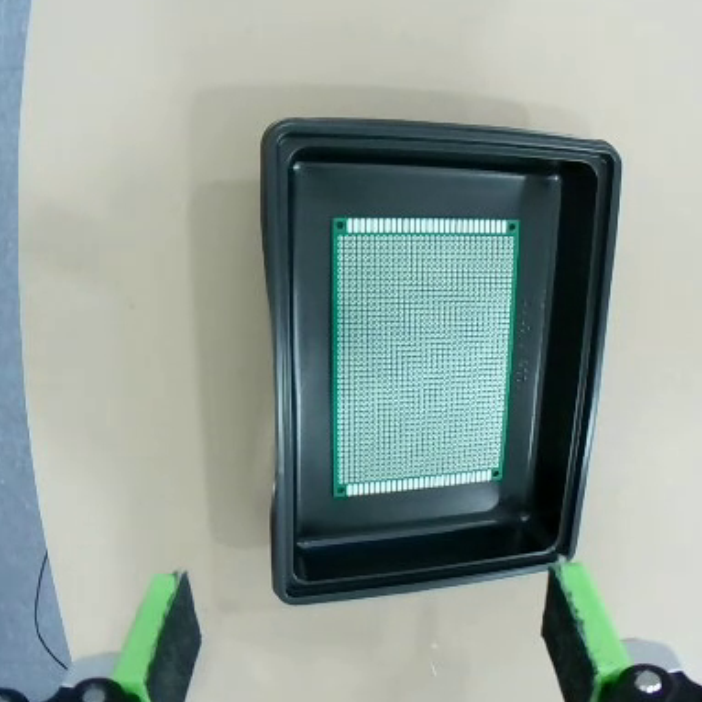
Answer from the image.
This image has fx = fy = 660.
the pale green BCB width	7.8 centimeters.
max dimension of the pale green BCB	11.7 centimeters.
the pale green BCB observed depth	27.2 centimeters.
